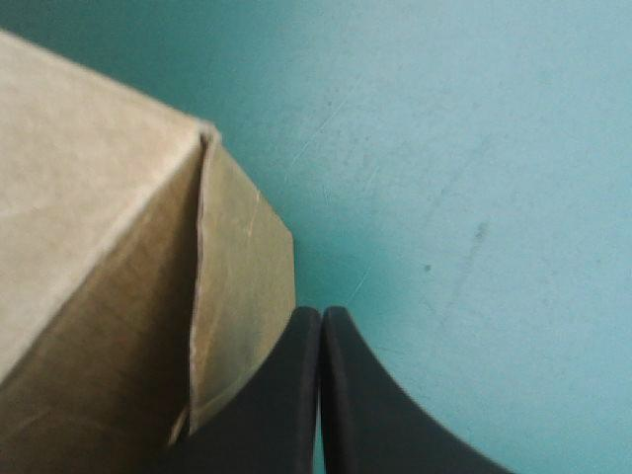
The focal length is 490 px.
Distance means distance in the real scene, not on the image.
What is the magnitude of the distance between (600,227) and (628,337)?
6.5 cm

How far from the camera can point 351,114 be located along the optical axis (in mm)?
296

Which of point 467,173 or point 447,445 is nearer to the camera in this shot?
point 447,445

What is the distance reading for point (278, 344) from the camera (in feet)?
0.321

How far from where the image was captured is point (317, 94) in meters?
0.297

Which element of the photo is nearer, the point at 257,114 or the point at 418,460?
the point at 418,460

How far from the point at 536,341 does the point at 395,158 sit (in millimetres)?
134

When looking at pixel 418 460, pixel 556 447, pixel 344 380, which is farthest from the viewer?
pixel 556 447

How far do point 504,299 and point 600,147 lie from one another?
105 mm

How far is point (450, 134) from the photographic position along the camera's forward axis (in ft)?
0.956

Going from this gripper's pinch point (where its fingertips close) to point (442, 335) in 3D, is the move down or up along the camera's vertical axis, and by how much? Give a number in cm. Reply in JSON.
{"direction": "down", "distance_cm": 3.9}

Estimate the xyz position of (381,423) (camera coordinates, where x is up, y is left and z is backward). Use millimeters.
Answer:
(-31, -10, -72)

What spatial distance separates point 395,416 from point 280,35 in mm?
268

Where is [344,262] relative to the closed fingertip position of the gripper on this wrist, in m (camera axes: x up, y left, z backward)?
(0.003, -0.016, -0.171)

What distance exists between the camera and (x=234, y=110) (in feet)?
0.986

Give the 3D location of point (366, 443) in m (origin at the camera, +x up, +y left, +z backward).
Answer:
(-0.031, -0.007, -0.066)

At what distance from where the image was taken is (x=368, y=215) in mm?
293

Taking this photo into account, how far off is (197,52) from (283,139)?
7.6cm

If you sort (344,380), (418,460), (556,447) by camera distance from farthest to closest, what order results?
(556,447)
(344,380)
(418,460)

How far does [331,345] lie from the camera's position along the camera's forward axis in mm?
99

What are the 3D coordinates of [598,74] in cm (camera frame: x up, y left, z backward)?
(8.2, -16.7, -28.9)

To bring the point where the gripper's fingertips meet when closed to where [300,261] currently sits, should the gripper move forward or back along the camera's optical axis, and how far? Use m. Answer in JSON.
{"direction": "forward", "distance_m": 0.173}

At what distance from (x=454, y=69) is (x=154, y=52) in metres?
0.184

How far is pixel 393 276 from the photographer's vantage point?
291mm

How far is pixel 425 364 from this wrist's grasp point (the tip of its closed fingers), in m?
0.187

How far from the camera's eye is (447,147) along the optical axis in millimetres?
291
